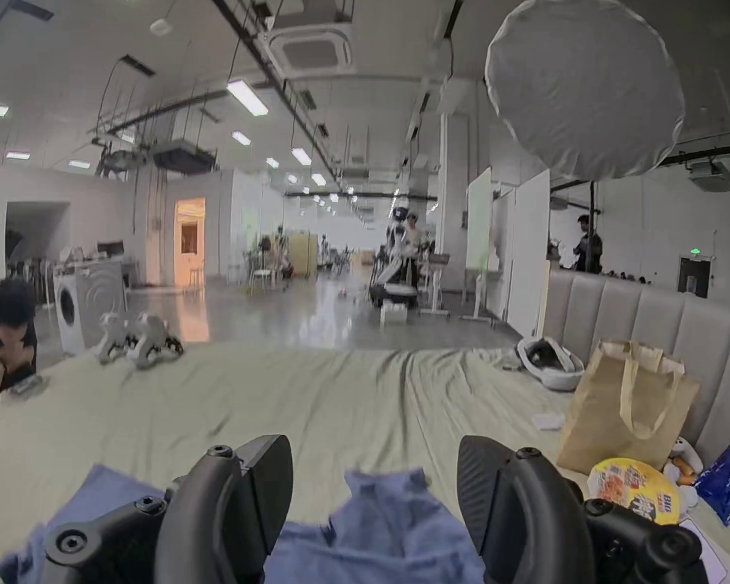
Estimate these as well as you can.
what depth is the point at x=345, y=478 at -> 0.409 m
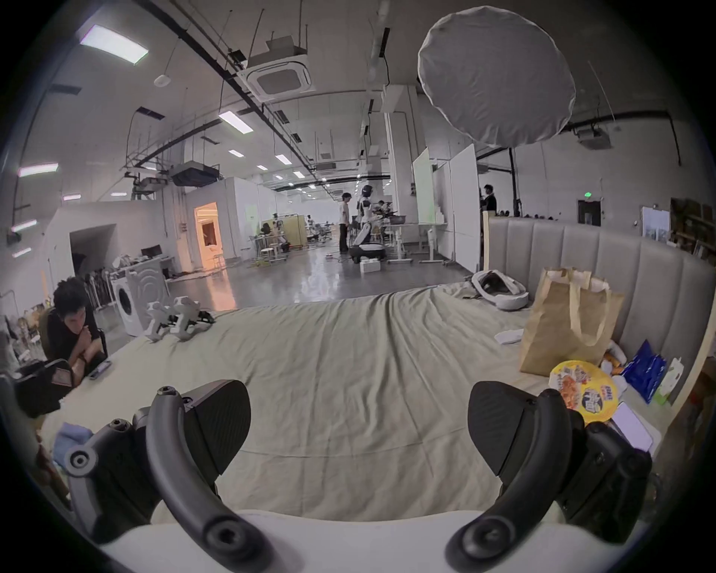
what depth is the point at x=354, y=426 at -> 0.349 m
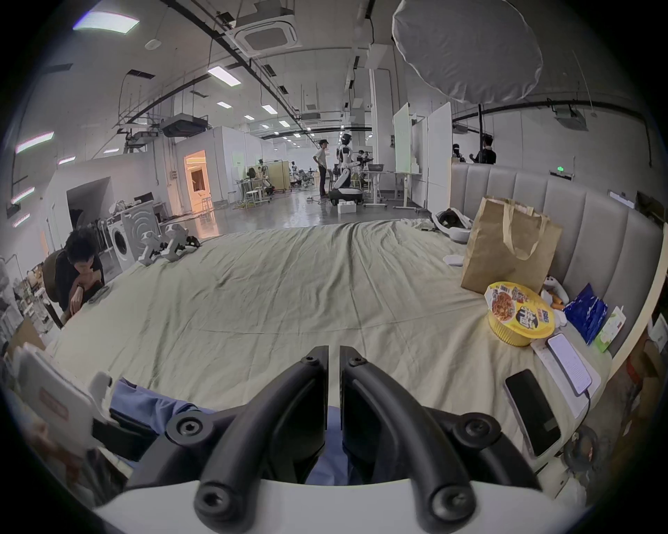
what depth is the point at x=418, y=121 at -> 2.969 m
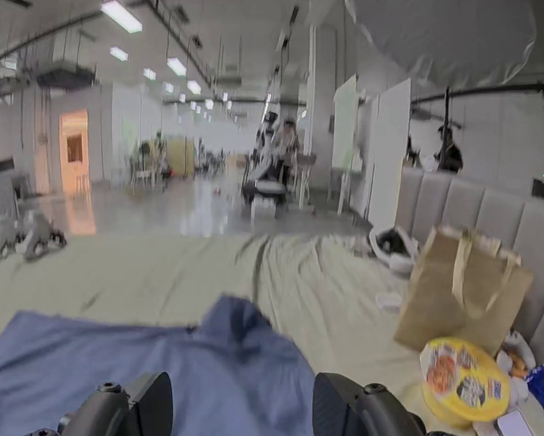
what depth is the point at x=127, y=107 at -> 6.309 m
